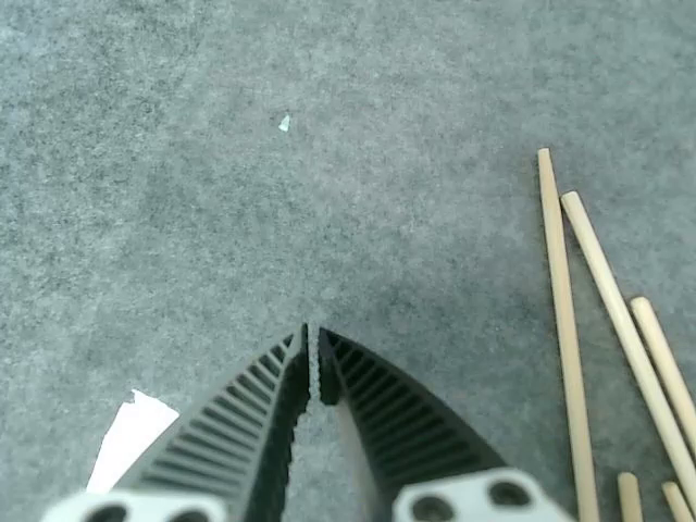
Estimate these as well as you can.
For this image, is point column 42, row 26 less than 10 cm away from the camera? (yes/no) no
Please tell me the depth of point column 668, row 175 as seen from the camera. 18.3 cm
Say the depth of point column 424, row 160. 18.2 cm
